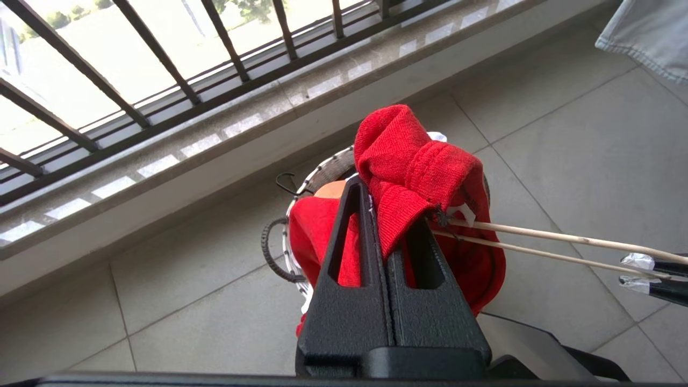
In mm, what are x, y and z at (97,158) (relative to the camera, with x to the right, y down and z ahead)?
(-570, -88, 796)

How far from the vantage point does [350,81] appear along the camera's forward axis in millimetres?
890

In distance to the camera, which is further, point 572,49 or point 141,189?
point 572,49

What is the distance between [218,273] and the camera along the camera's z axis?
3.305ft

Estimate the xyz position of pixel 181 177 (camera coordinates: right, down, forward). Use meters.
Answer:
(-0.416, -0.049, 0.886)

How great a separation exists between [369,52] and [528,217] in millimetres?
644

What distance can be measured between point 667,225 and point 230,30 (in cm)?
124.1

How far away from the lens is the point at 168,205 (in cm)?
96.3

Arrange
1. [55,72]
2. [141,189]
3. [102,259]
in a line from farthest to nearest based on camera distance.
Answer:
[102,259]
[141,189]
[55,72]

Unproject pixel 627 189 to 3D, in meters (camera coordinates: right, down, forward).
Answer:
(0.828, -0.022, 1.005)

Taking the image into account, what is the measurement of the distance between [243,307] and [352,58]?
738 mm

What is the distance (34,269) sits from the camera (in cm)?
91.3

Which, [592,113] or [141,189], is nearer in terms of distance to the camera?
[141,189]

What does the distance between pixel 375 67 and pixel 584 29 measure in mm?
901

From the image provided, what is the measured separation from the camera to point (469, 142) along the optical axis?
1106 mm

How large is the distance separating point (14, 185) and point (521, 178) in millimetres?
1299

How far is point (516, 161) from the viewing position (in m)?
1.067

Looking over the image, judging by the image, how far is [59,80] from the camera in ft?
2.204

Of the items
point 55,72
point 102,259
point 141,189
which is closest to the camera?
point 55,72

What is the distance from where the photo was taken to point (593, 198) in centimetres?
100.2

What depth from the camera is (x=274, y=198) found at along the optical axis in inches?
42.76

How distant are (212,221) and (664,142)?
1410 mm
